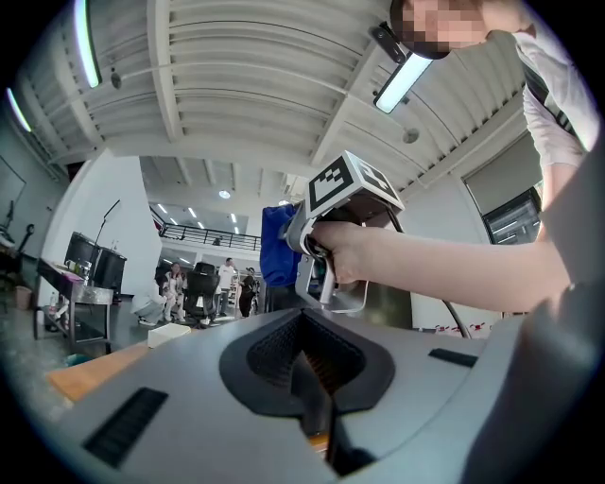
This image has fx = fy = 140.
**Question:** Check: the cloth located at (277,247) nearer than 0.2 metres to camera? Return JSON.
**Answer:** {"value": false}

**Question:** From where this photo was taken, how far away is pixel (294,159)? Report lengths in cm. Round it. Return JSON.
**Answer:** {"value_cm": 179}

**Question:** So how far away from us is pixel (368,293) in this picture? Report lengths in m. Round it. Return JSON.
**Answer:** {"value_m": 0.31}

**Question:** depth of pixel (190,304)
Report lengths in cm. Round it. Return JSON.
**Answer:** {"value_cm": 170}

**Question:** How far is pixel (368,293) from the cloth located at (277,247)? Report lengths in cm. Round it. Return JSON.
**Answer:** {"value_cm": 24}

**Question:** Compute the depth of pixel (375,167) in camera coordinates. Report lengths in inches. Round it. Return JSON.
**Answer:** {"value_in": 81}

